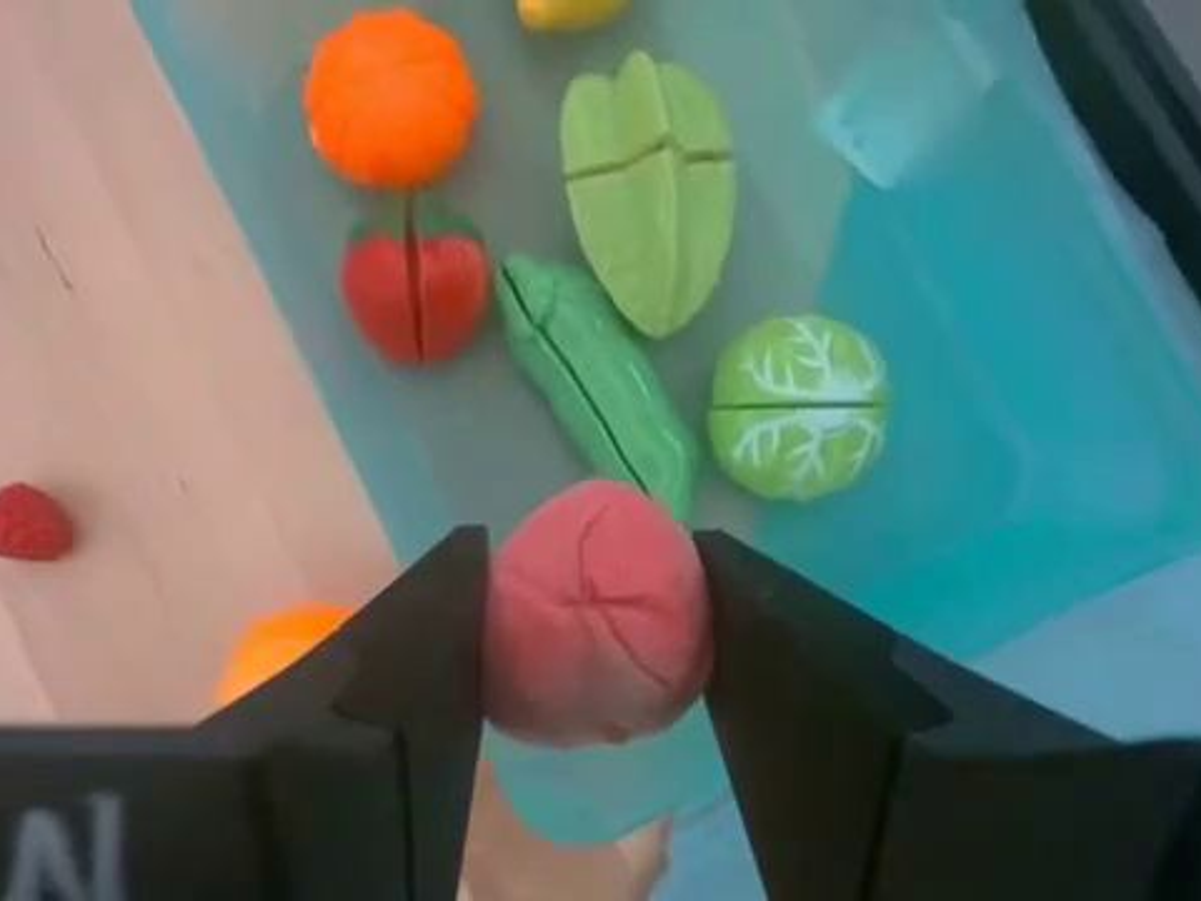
- How long is the leafy slice? Tell me briefly.
- That's around 7.7 cm.
- Before I do anything, I need to know how wide the round pink-red toy fruit is. Tell me briefly.
- Around 2.6 cm across.
- Find the distance between the teal tupperware at x=1037, y=429 and the green pod at x=591, y=376. Tell me briefly.
- 14.3 cm or so.
- What's the camera's distance to the teal tupperware? Tell me briefly.
- 25.0 cm from the camera.
- Between the raspberry and the round pink-red toy fruit, which is at greater depth? Tell me briefly.
- Looks like the raspberry.
- Estimate the true distance between the cabbage at x=796, y=409 and the split tomato at x=419, y=286. Tell me briefly.
- Around 10.8 cm, point to point.
- With the gripper opened to 6.5 cm, will the leafy slice fit between the fingers? Return a boolean.
- True
- If you stretched a string from the leafy slice at x=651, y=186 straight to the bench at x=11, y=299, how long would it be? Tell me briefly.
- Around 21.3 cm, point to point.
